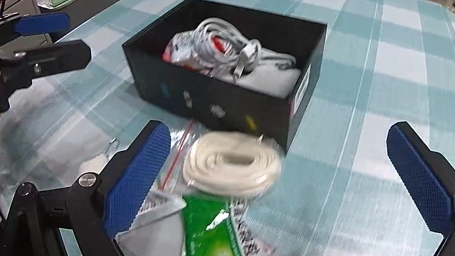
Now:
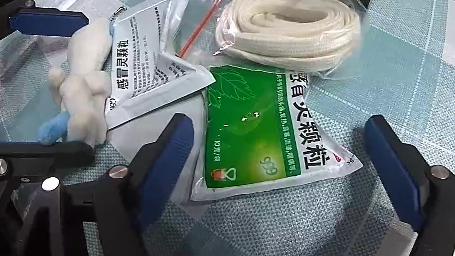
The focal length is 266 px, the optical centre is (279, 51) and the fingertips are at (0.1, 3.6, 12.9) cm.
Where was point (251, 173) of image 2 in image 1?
out of view
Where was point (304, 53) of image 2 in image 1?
[239, 187]
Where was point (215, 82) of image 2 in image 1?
[187, 206]
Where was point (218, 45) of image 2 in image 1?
[185, 181]
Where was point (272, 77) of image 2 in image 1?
[222, 202]
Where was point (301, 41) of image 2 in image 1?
[236, 181]
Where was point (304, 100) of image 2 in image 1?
[243, 215]
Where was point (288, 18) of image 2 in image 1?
[230, 161]
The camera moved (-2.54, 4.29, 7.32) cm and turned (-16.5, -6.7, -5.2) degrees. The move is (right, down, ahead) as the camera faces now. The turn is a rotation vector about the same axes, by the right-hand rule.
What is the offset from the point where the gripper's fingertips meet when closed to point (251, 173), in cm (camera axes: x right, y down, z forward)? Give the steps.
In image 1: out of view, so can't triangulate
Depth by eye ≈ 9.8 cm
Right of the camera ≈ -1.1 cm
Down from the camera ≈ 4.9 cm
From the fingertips = (right, down, depth) - fingertips = (-1.1, 4.9, 9.8) - (0.1, 3.6, 12.9) = (-1.2, 1.3, -3.1) cm
Between the fingers? maybe
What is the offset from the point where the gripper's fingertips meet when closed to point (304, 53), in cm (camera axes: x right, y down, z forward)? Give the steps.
In image 1: (239, 187)
Lens distortion: too large to triangulate
Depth by eye ≈ 12.5 cm
Right of the camera = (x - centre x) * depth / focal length = (304 - 279) * 12.5 / 266 = 1.2 cm
Down from the camera = (y - centre y) * depth / focal length = (53 - 51) * 12.5 / 266 = 0.1 cm
From the fingertips = (right, down, depth) - fingertips = (1.2, 0.1, 12.5) - (0.1, 3.6, 12.9) = (1.1, -3.5, -0.4) cm
Between the fingers? no
